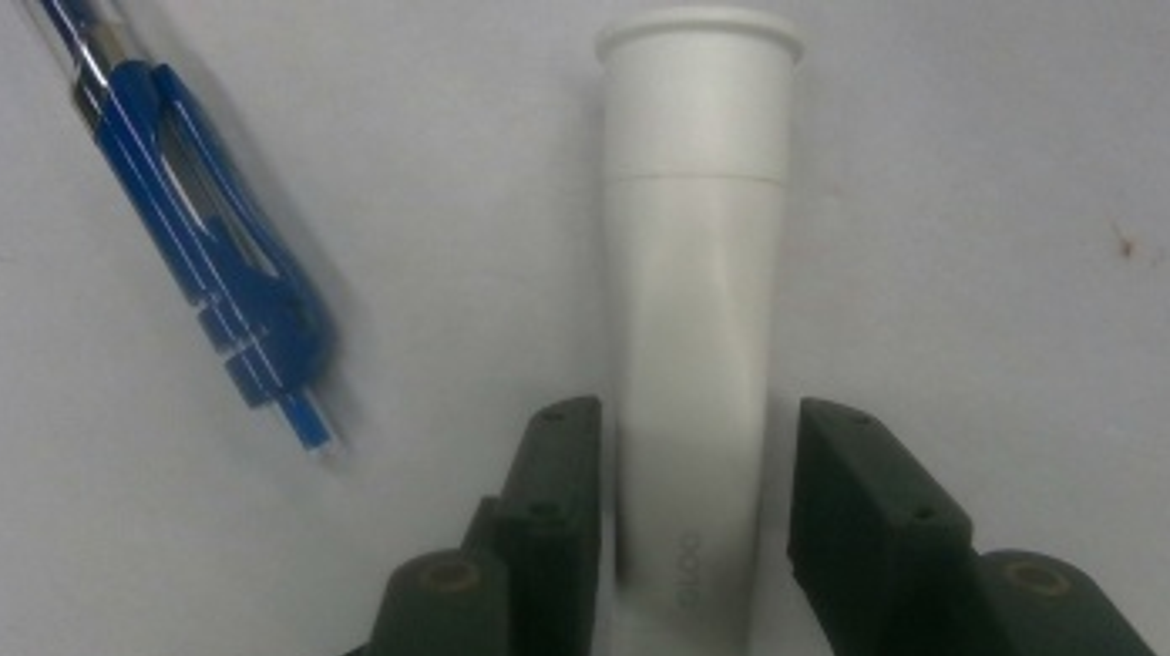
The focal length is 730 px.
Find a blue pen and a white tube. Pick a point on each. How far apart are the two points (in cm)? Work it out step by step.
Blue pen: at (233, 264), depth ≈ 10.4 cm
White tube: at (697, 62), depth ≈ 8.6 cm
Difference in the image plane ≈ 6.8 cm
Depth difference = 10.4 - 8.6 = 1.8 cm
Straight-line distance = √(difference in the image plane² + depth difference²) = √(6.8² + 1.8²) = 7.0 cm
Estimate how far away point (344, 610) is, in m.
0.123
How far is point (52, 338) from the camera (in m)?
0.118
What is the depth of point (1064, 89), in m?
0.108
